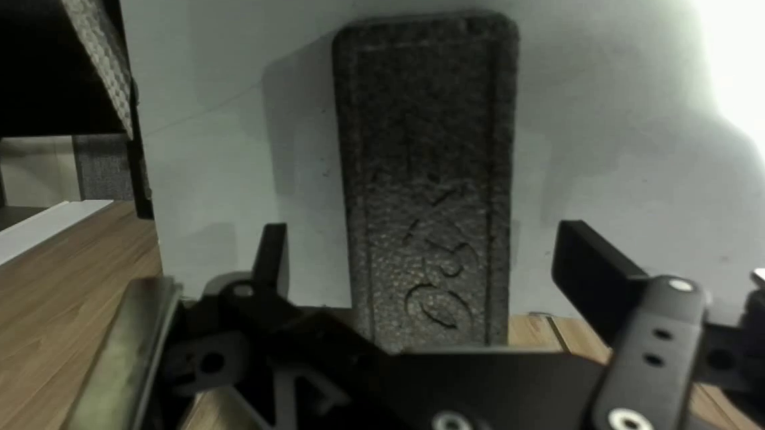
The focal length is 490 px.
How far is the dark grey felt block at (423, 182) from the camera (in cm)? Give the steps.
True size ≈ 5.0 cm
Edge pixels: (344, 188), (510, 176)
Size in the image = √((510 - 344)² + (188 - 176)²) = 166 px
Distance = focal length · true size / size in the image = 490 · 5.0 / 166 = 14.8 cm
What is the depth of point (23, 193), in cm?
125.9
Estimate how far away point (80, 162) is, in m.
1.233
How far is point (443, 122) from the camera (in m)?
0.144
